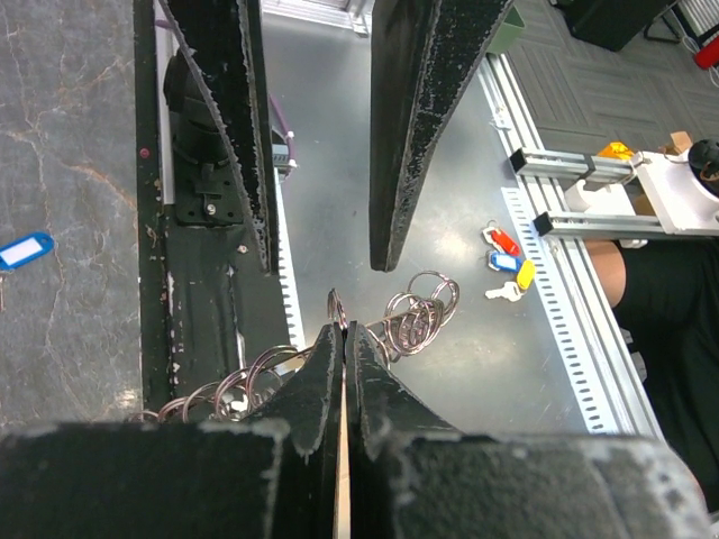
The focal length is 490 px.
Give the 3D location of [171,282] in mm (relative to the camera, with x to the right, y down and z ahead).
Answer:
(-184, 13, 469)

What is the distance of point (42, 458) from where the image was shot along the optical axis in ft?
0.10

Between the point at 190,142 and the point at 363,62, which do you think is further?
the point at 363,62

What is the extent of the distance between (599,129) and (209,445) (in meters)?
2.79

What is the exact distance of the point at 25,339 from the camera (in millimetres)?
400

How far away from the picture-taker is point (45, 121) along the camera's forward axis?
0.49 meters

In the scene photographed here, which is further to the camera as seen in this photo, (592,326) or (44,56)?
(592,326)

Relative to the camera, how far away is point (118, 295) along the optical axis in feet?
1.46

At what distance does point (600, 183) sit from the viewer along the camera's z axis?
2.653 feet

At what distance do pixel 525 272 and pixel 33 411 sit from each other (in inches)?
22.21

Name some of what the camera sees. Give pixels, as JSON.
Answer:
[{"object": "dangling keyring chain", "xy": [416, 320]}]

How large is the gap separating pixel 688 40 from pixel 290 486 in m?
4.42

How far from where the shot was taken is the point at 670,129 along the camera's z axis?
8.966 ft

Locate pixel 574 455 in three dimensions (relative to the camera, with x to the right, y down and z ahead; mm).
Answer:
(14, 12, 32)

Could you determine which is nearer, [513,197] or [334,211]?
[334,211]

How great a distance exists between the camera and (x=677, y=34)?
3.40m

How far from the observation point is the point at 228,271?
494 millimetres

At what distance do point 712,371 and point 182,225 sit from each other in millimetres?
860
